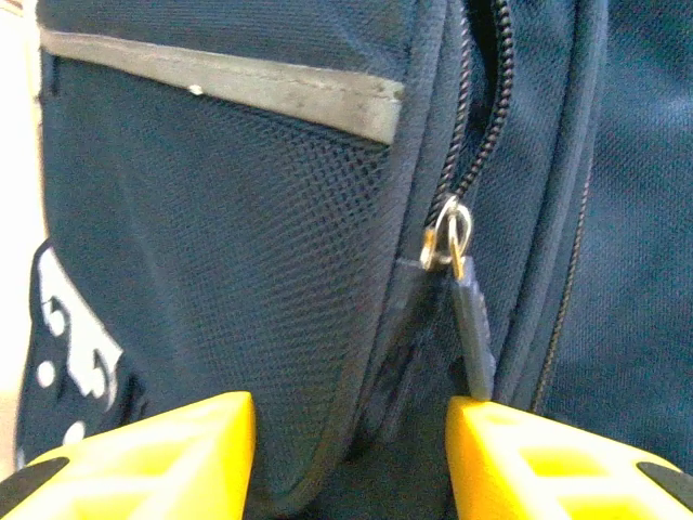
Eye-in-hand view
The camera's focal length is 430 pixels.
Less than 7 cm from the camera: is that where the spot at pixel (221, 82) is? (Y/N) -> N
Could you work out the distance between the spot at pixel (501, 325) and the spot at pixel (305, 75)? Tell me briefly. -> Estimated: 6.5 cm.
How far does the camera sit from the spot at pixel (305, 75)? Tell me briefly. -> Depth: 8.5 cm.
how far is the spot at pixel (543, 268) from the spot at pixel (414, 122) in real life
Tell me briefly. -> 4.2 cm or so.
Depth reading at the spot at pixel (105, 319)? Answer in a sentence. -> The depth is 16.9 cm.
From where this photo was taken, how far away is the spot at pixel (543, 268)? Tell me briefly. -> Estimated at 8.9 cm.
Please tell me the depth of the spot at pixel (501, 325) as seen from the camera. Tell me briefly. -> 9.1 cm.
